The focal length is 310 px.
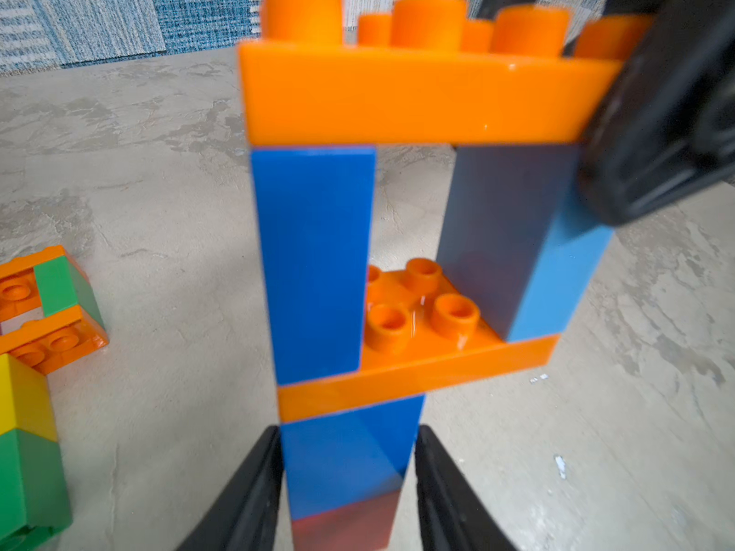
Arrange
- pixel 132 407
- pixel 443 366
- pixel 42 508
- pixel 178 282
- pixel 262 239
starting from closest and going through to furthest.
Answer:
pixel 262 239 < pixel 443 366 < pixel 42 508 < pixel 132 407 < pixel 178 282

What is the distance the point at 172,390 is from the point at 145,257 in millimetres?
102

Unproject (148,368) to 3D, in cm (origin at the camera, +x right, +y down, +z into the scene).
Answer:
(-13.0, 5.2, 17.7)

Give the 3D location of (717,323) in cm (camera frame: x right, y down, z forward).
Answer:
(30.3, 3.9, 28.6)

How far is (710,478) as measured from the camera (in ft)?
0.673

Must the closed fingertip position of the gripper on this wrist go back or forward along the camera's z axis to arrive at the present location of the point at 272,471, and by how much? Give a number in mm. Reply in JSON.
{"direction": "back", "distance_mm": 18}

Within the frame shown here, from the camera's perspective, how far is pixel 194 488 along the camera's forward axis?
0.492ft

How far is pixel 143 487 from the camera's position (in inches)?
5.76

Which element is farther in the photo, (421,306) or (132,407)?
(132,407)

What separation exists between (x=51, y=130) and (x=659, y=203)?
44.3 cm

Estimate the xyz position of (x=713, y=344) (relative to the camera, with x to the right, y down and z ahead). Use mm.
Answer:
(283, 53, 271)

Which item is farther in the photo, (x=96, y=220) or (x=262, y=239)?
(x=96, y=220)

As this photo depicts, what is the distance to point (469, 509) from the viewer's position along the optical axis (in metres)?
0.066

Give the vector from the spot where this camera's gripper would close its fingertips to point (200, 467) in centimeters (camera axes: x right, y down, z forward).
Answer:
(-8.0, 4.4, 5.9)

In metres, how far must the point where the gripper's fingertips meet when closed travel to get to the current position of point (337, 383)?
0.046

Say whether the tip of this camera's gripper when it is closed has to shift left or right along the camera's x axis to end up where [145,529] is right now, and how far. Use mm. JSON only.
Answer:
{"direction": "left", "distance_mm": 96}

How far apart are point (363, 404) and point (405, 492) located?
0.132m

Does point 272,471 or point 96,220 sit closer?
point 272,471

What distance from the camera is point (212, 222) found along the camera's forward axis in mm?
249

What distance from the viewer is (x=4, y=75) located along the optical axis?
32.1 cm

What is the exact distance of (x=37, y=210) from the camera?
22.7cm

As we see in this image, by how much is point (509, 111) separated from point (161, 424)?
0.201 meters

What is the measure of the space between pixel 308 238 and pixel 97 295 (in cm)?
22.9

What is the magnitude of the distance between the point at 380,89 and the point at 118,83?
0.472m

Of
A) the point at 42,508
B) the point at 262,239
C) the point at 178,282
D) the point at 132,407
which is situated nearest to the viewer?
the point at 262,239

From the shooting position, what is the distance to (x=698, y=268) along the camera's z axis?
0.328m

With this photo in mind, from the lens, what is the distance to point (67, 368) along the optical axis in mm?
168
